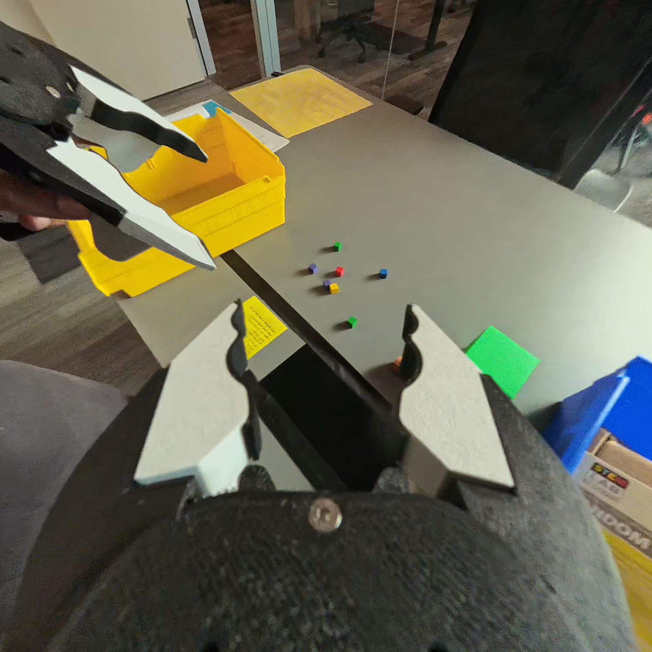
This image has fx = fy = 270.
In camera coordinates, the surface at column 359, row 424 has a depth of 32 cm.
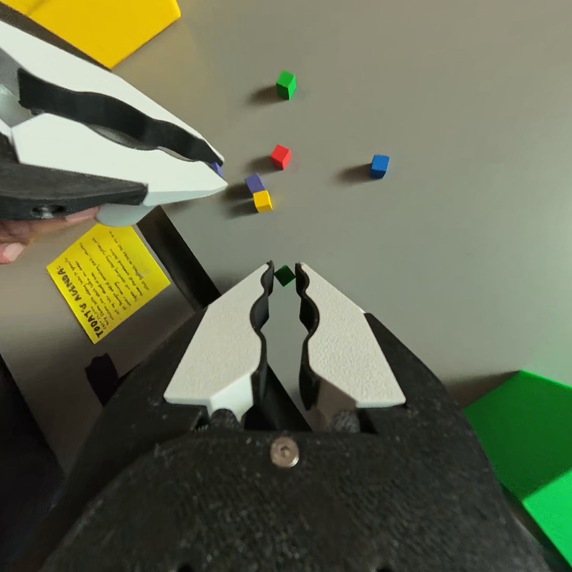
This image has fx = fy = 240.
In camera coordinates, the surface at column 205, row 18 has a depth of 19 cm.
